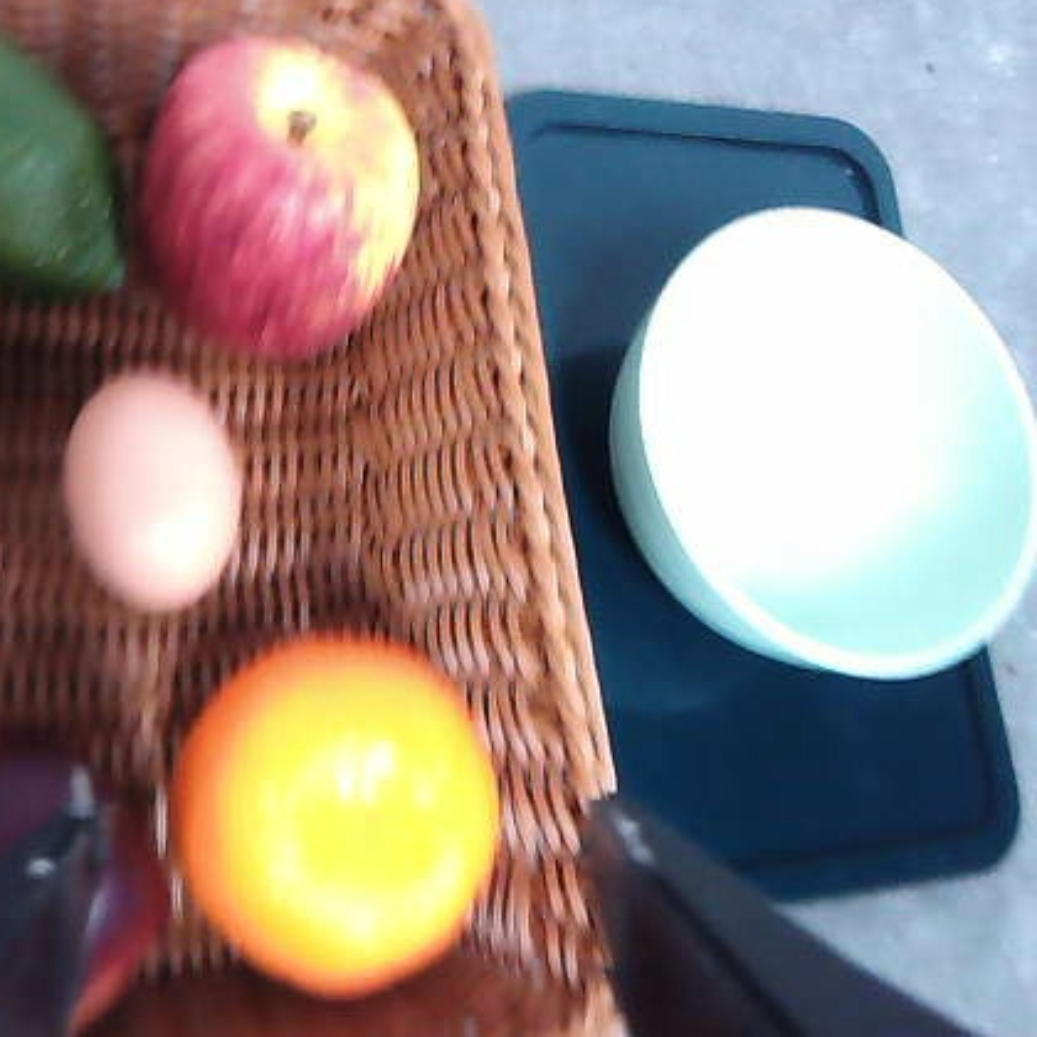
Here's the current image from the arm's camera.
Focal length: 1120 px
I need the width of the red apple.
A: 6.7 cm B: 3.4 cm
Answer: A: 6.7 cm
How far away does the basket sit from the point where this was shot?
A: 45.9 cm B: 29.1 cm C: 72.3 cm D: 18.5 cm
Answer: B: 29.1 cm
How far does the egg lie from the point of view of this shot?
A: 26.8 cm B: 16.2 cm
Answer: A: 26.8 cm
